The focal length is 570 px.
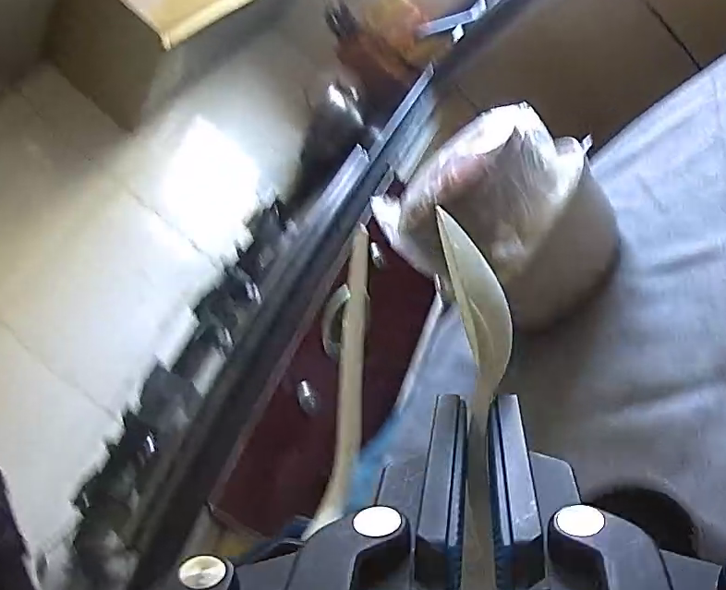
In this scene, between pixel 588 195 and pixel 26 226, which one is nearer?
pixel 588 195

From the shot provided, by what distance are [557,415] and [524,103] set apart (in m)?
0.882

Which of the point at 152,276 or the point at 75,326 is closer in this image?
the point at 75,326

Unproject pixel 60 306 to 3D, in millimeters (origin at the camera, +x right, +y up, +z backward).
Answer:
(-637, -31, -1068)

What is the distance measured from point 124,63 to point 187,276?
523 mm

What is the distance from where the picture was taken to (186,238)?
130.8 cm

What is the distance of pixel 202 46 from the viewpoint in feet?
4.251

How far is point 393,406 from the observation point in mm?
691

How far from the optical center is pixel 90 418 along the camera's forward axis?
1.015 m

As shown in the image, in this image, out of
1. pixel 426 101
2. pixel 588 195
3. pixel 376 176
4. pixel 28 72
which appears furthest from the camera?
pixel 28 72

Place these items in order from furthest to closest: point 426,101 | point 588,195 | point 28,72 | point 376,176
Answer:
point 28,72 > point 426,101 > point 376,176 > point 588,195

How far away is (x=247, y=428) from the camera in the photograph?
594 millimetres

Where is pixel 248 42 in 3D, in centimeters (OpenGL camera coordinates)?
(-39.3, 79.4, -167.7)

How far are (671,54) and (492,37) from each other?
14.17 inches

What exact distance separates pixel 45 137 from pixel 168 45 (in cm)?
38.7

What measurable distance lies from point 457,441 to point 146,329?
3.828 ft

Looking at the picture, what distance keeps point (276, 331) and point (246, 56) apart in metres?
1.302

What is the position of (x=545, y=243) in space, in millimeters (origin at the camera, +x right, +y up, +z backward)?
(138, 39, -414)

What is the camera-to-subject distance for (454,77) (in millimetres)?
1121

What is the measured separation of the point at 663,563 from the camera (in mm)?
65

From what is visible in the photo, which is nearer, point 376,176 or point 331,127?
point 376,176

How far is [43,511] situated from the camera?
0.879m

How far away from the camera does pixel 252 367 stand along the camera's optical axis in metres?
0.631
